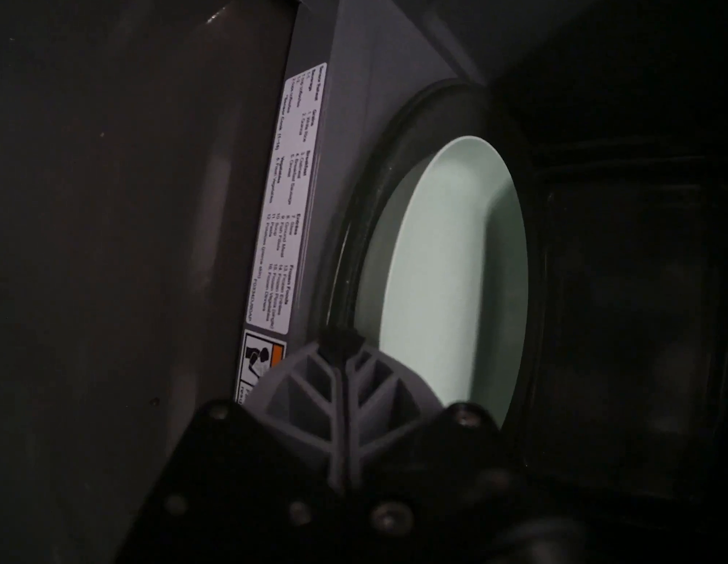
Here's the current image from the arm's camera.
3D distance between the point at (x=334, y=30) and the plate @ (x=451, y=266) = 14.6 cm
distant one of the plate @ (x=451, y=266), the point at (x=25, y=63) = The plate @ (x=451, y=266)
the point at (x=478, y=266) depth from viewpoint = 24.5 cm
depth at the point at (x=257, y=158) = 16.2 cm
